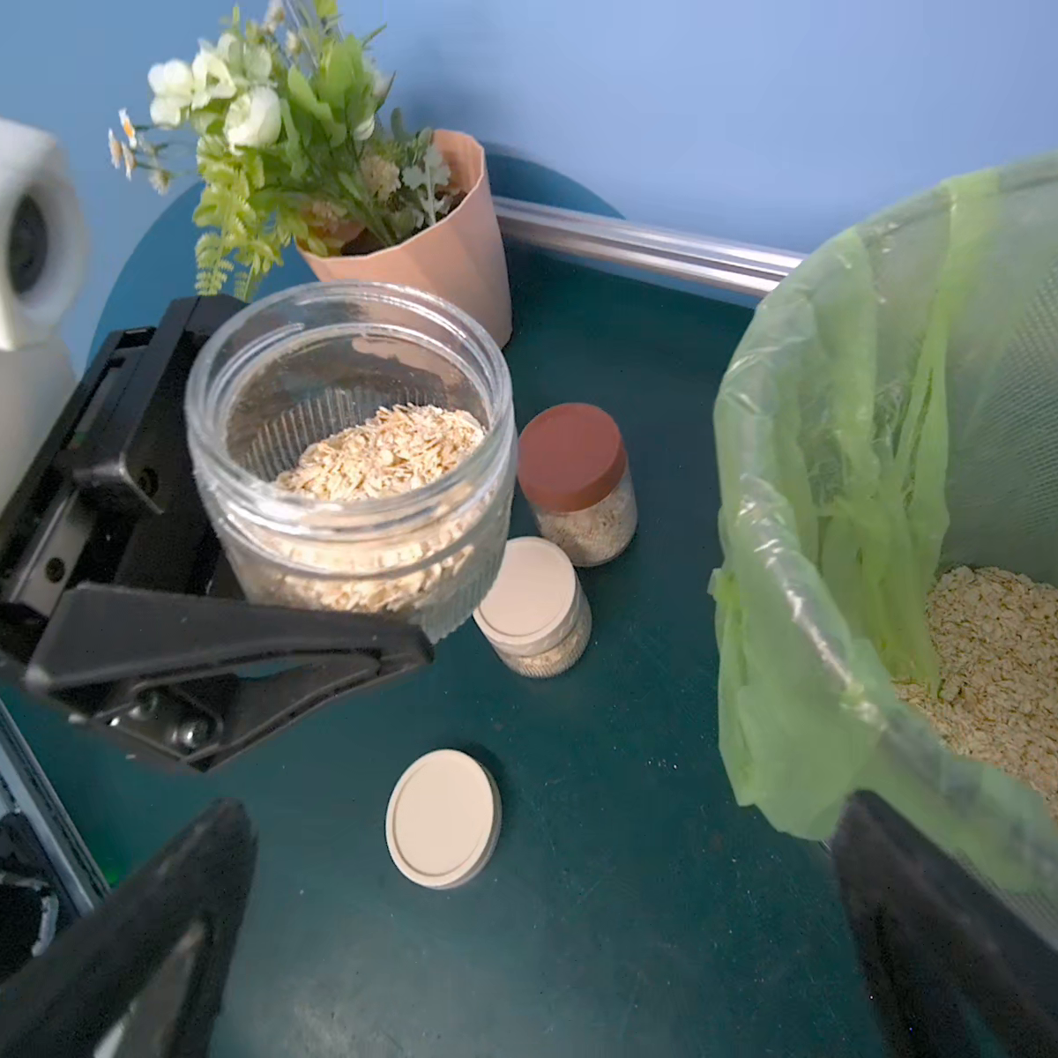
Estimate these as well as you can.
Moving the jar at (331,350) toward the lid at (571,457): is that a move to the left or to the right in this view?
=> right
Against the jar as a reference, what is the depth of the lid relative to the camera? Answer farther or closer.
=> farther
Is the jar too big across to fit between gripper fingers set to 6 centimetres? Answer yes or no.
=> yes
